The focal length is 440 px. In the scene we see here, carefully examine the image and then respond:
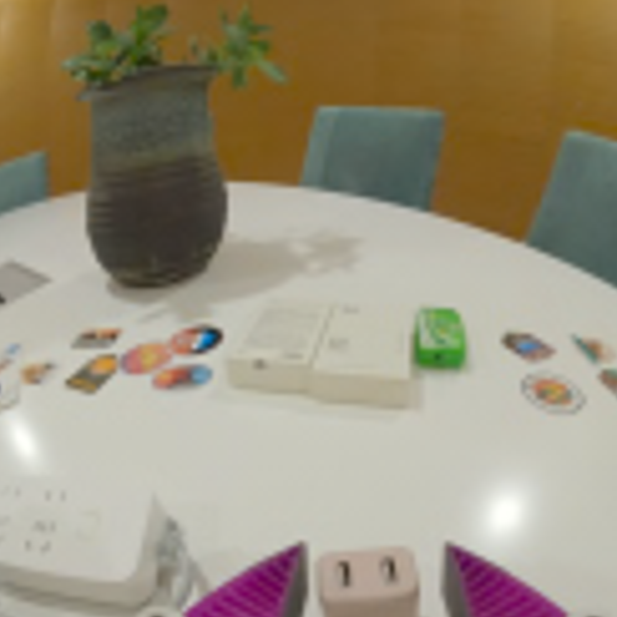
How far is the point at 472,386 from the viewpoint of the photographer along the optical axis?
0.350 m

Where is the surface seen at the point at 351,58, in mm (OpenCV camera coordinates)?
(192, -1551, 2388)

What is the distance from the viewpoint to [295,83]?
2598 millimetres

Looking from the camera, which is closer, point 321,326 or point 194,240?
point 321,326

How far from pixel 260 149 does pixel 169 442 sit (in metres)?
2.849

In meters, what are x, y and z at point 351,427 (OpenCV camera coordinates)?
(0.031, 0.086, 0.315)

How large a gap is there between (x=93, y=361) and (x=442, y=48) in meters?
2.439

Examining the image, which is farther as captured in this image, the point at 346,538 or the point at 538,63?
the point at 538,63

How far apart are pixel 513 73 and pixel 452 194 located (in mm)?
813

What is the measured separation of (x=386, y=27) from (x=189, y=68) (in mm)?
2311

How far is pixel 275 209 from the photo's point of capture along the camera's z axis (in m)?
0.903

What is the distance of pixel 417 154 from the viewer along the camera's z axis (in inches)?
48.58

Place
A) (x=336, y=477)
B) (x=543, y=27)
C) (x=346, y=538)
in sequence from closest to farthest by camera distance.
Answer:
(x=346, y=538) < (x=336, y=477) < (x=543, y=27)

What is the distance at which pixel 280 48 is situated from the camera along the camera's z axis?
253.1 centimetres

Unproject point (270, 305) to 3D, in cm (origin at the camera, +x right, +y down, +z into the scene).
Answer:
(-3.7, -0.3, 43.3)

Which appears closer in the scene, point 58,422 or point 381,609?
point 381,609

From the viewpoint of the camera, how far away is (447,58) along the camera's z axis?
2.095 metres

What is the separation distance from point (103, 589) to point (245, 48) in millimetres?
565

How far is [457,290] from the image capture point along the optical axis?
0.524m

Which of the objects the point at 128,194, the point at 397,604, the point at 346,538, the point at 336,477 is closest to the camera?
the point at 397,604

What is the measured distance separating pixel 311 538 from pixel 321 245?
1.672ft

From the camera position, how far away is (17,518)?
0.670 ft

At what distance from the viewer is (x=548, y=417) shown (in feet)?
1.012
